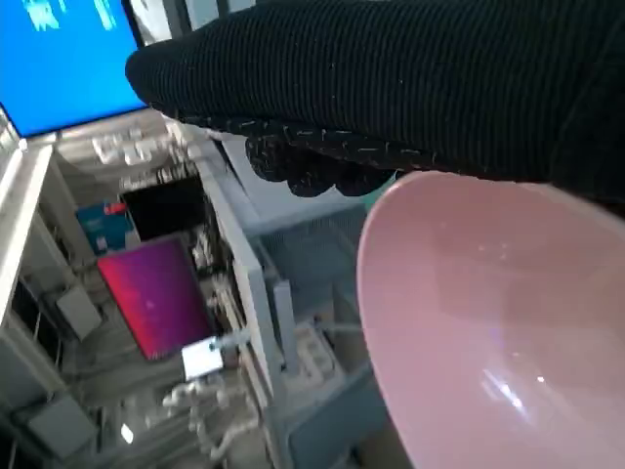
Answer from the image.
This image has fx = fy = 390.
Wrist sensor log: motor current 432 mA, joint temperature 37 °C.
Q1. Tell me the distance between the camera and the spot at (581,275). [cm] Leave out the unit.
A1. 15.2

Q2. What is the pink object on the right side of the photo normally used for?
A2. Holding food

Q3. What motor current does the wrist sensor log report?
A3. The motor current is 432 mA.

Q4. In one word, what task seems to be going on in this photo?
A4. Grasping

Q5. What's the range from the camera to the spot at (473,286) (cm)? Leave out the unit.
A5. 18.9

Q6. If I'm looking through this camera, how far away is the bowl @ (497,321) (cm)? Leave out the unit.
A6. 19.2

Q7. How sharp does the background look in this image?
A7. Blurry and out of focus

